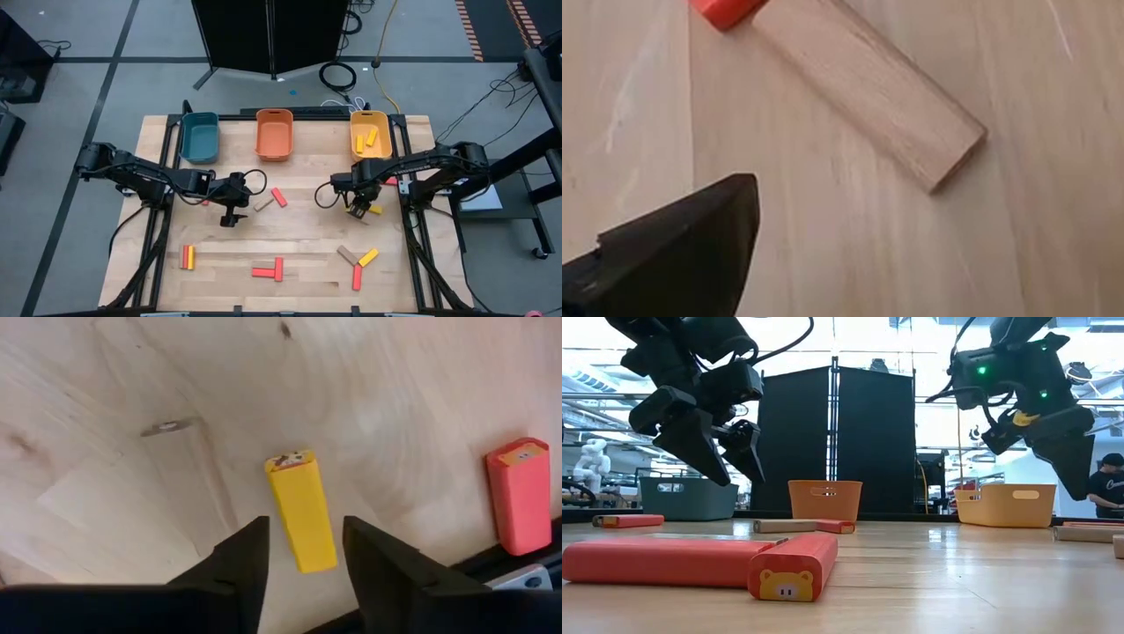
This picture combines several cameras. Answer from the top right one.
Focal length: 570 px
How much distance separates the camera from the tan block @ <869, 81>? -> Roughly 17.1 cm from the viewpoint.
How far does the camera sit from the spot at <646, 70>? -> 19.9 cm.
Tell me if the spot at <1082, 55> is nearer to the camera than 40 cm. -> yes
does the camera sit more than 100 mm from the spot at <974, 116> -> yes
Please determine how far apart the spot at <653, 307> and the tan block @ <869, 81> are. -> They're about 10.8 cm apart.
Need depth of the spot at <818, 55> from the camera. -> It's roughly 17.7 cm from the lens.
